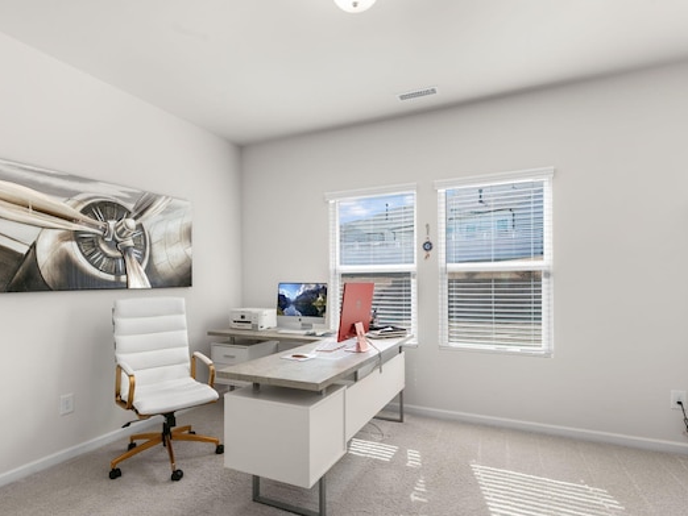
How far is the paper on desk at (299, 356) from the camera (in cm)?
238.7
